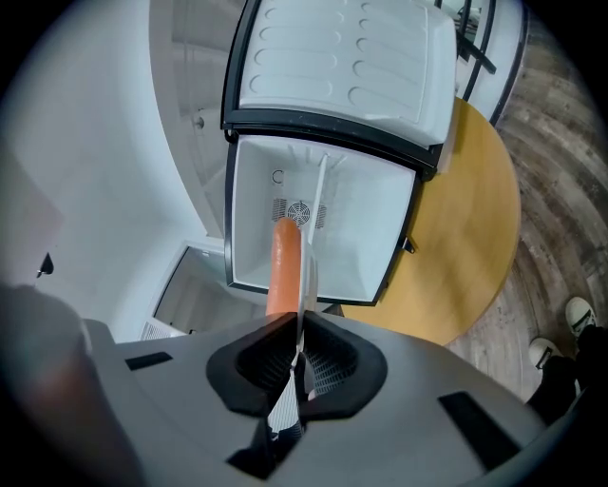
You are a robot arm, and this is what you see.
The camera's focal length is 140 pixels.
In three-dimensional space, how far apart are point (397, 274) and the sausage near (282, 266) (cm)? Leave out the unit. 37.5
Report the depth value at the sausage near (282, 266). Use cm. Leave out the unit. 13.8
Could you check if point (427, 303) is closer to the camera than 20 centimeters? no
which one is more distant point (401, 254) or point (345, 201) point (345, 201)
